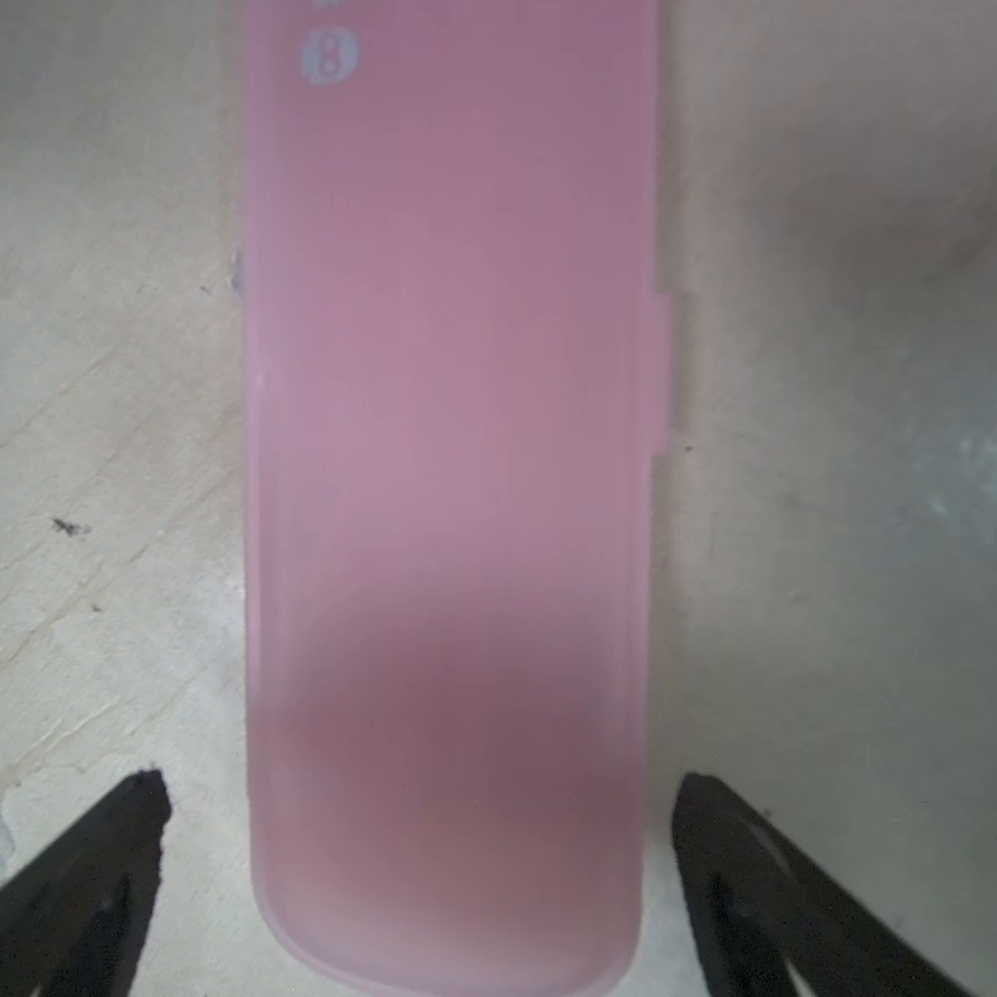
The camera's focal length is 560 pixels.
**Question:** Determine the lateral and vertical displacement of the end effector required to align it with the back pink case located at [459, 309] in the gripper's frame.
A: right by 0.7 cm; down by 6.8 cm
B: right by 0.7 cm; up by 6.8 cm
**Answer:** B

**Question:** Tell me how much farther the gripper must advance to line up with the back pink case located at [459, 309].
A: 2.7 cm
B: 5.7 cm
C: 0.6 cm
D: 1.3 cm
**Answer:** B

